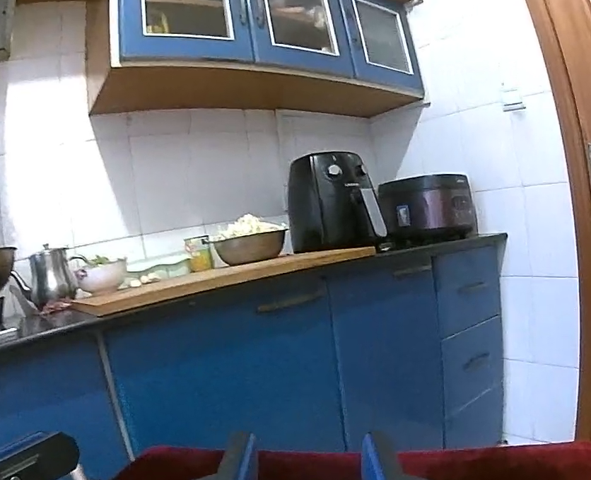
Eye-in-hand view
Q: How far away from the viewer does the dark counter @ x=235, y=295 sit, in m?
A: 0.777 m
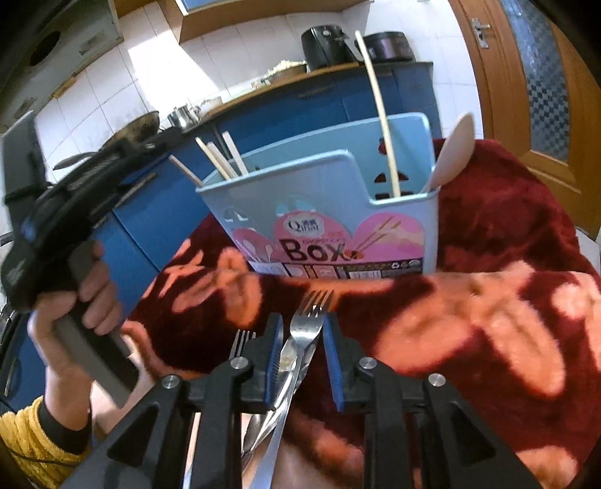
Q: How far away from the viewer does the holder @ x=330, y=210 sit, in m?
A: 0.145 m
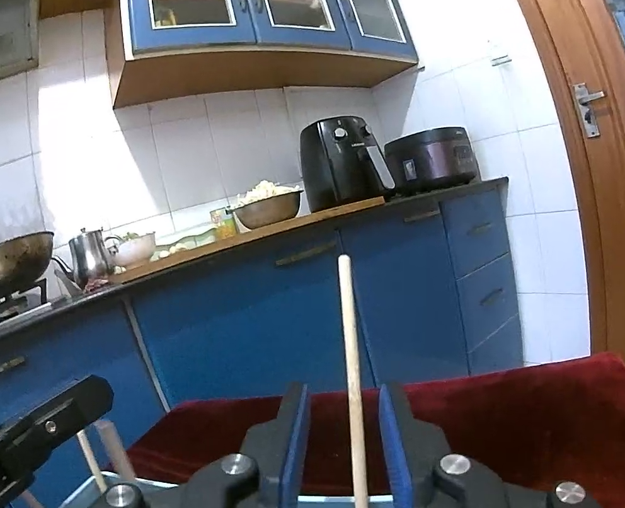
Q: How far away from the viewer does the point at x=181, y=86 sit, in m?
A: 1.084 m
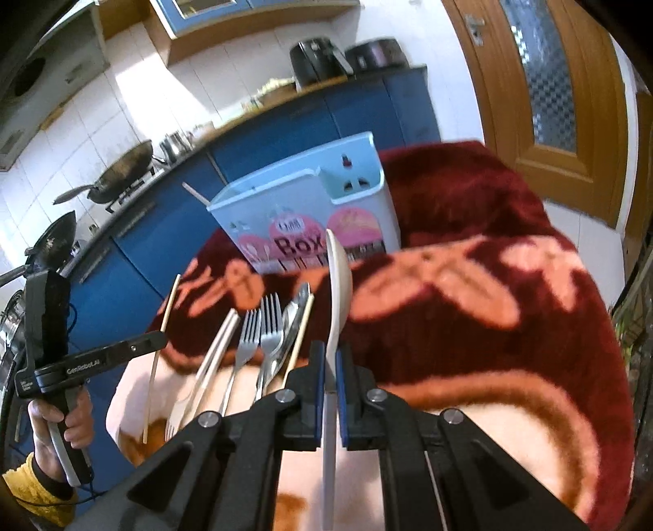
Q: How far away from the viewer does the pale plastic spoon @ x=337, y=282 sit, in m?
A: 0.110 m
